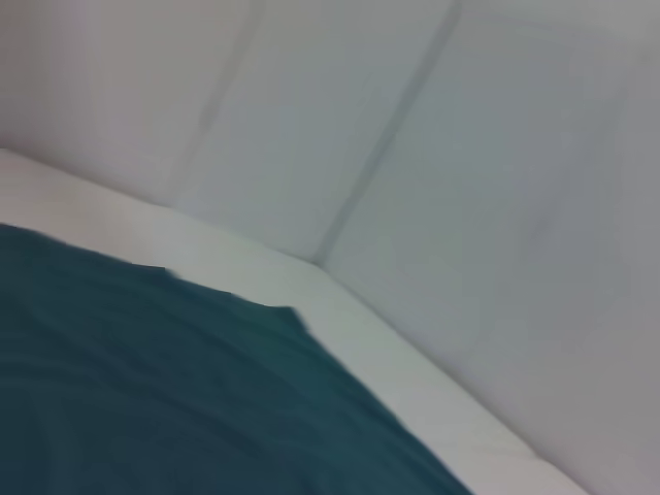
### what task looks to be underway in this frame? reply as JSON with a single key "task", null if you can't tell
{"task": null}

### How far back from the lens is the pale panelled wall at column 464, row 156? Roughly is fine.
1.17 m.

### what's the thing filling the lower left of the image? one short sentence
It's a dark teal cloth or sheet of fabric.

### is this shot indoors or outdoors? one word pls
Indoors

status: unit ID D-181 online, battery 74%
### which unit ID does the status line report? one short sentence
The unit ID is D-181.

